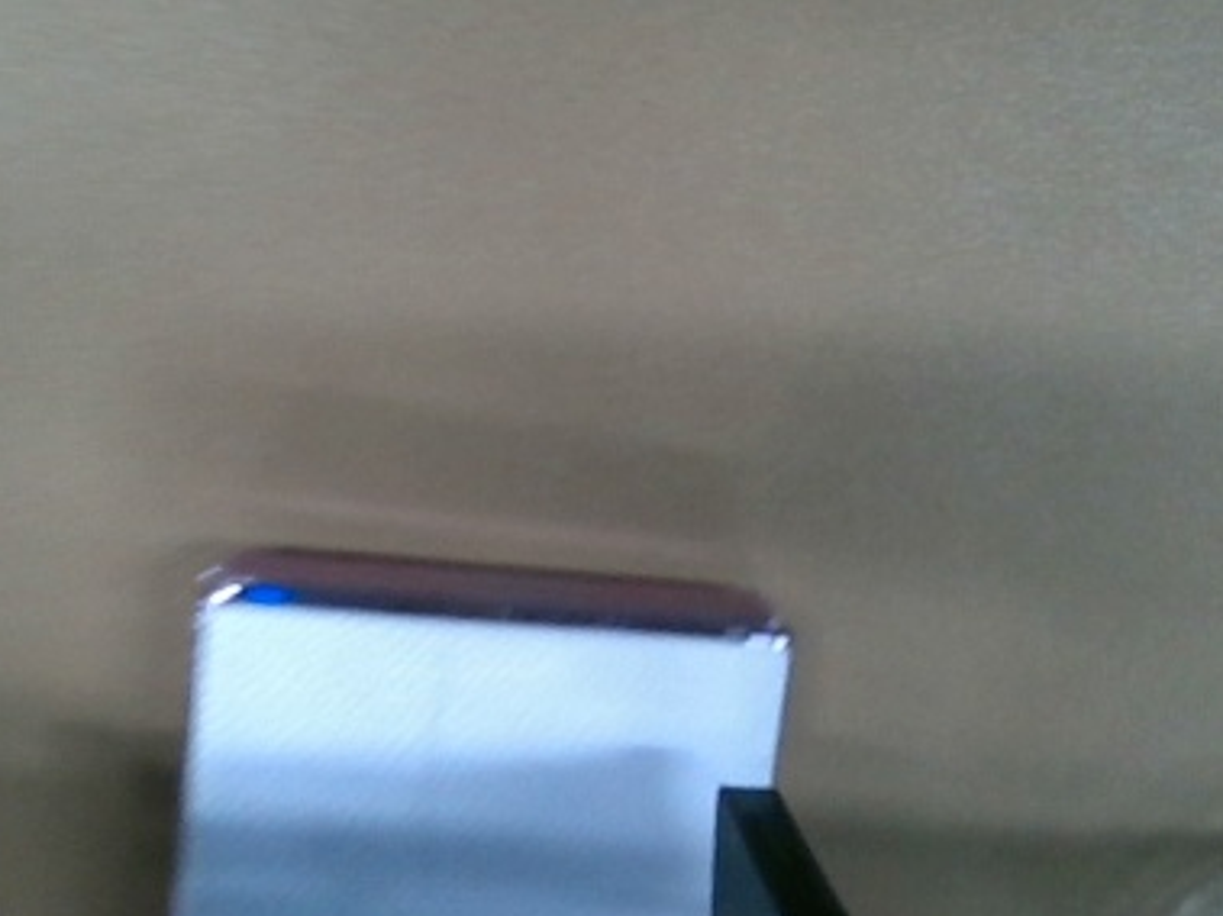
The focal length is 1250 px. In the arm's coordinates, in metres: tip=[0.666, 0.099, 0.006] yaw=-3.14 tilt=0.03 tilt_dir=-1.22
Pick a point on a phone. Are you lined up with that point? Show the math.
Phone: pixel (453, 769)
Where the gripper would land: (361, 817)
Error right in the picture ≈ 0.012 m
Error up in the picture ≈ 0.008 m
Picture right, in the arm's axes = (cos(yaw), sin(yaw)) = (cos(-3.14), sin(-3.14)) = (-1.000, -0.002)
Picture up, in the arm's axes = (-sin(yaw), cos(yaw)) = (0.002, -1.000)
Move = error right × picture right + error up × picture up = 0.012 × (-1.000, -0.002) + 0.008 × (0.002, -1.000) = (-0.012, -0.008) m
Target = tip + move = (0.666, 0.099) + (-0.012, -0.008) = (0.654, 0.091) m
Distance to move = √((-0.012)² + (-0.008)²) = 0.014 m
Lined up (within 0.02 m)? 0.014 < 0.02, so yes
